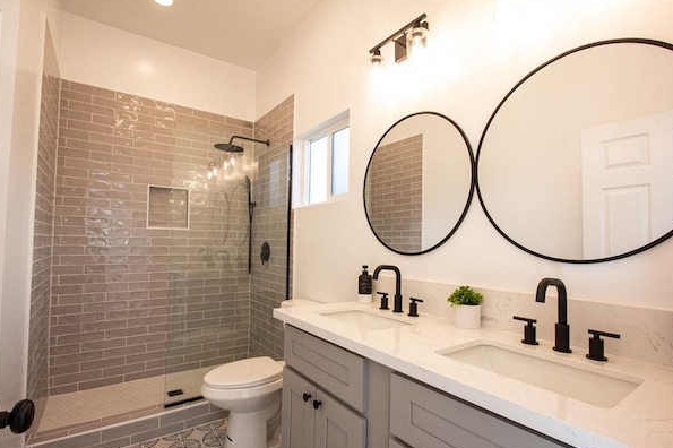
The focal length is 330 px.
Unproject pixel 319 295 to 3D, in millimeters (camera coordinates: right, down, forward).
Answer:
(-116, 494, 2258)

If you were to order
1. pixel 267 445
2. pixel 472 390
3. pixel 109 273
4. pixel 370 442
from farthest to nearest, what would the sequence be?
pixel 109 273 > pixel 267 445 > pixel 370 442 > pixel 472 390

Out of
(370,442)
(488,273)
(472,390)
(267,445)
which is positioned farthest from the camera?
(267,445)

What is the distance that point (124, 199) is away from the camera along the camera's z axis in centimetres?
276

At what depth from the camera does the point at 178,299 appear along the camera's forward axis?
2.66 m

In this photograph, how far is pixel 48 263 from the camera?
235 cm

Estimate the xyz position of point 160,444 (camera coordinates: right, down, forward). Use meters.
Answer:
(-1.13, 1.41, 2.11)

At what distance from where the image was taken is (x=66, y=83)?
2.56m

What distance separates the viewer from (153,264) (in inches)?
112

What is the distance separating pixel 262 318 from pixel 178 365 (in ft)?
2.36

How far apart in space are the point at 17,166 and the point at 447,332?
1583 millimetres

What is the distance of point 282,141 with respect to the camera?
285cm

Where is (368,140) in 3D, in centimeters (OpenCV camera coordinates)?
(18, -48, 191)

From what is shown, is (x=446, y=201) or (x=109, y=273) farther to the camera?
(x=109, y=273)

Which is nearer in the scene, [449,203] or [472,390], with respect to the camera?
[472,390]

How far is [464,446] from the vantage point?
745 mm

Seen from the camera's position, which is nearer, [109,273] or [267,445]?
[267,445]

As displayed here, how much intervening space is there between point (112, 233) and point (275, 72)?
1.97m

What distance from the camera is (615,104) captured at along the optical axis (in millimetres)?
991

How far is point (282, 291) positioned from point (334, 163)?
3.65 ft

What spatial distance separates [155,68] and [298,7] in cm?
141

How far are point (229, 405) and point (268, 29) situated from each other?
109 inches

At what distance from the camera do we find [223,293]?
2883mm
